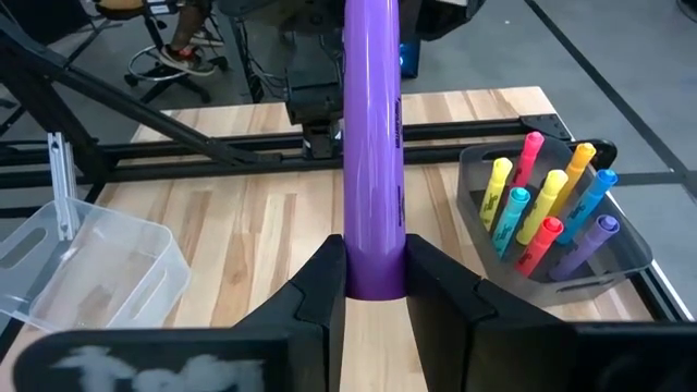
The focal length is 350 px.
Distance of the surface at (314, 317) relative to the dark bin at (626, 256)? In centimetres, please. About 40.8 cm.
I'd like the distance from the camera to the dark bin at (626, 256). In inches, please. 13.7 in from the camera.
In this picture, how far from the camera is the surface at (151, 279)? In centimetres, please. Roughly 37.5 cm.
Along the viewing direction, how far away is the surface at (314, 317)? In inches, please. It's 2.4 in away.
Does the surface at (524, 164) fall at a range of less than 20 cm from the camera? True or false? false
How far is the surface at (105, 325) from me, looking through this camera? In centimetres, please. The depth is 41.6 cm.
